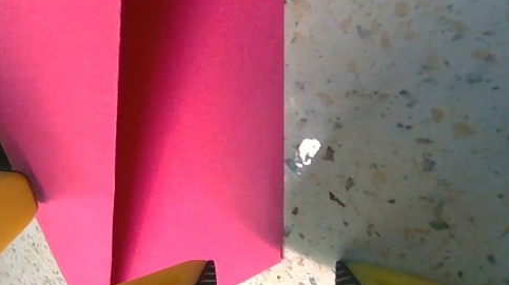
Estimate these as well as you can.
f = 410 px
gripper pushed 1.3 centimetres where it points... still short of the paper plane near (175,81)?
yes
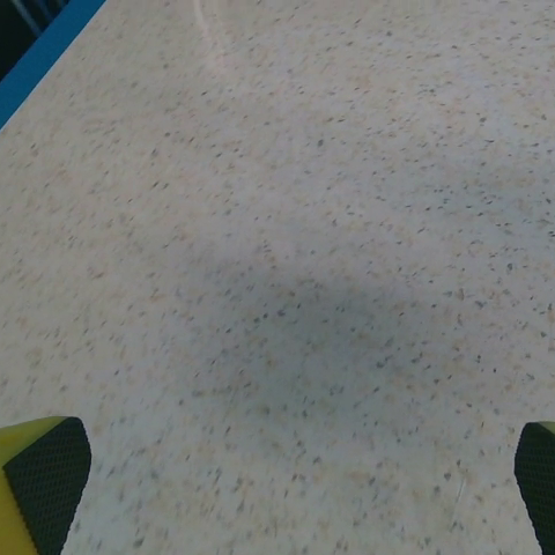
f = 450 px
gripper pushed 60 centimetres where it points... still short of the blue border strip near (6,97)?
no
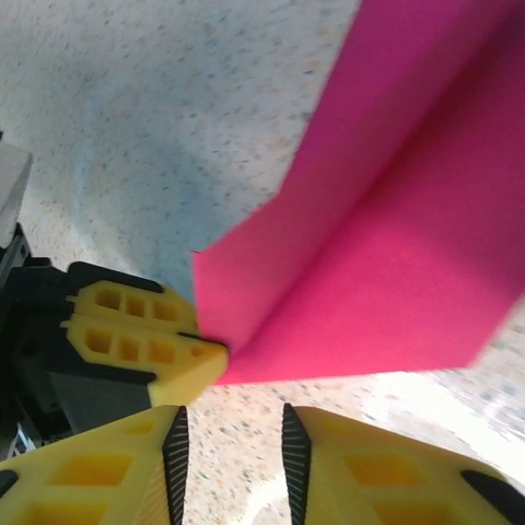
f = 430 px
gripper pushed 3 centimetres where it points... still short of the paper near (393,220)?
yes
